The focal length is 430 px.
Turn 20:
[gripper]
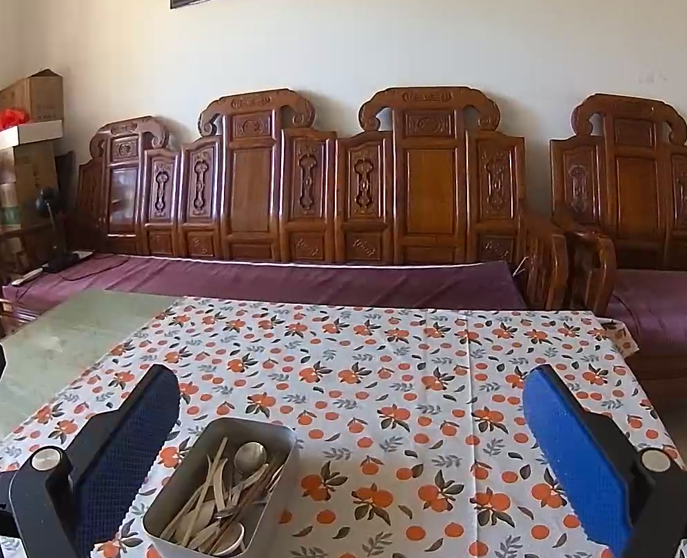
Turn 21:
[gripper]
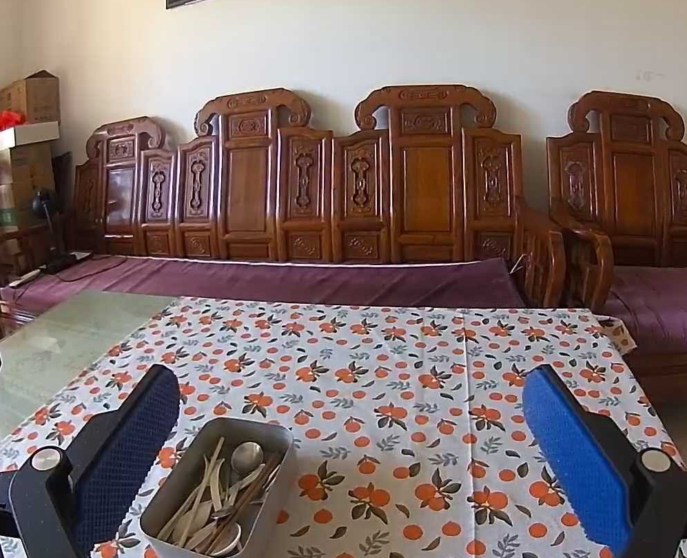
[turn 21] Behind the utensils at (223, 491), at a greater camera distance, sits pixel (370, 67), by 1.0 m.
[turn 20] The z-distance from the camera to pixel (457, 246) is 1.5 m.
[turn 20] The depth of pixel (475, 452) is 0.5 m.
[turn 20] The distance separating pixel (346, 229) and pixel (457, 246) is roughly 0.4 m.
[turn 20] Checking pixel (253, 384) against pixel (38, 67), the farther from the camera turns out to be pixel (38, 67).
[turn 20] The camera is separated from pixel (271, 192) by 1.6 m.
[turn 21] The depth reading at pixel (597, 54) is 1.2 m.
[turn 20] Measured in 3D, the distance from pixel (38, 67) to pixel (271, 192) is 1.8 m.
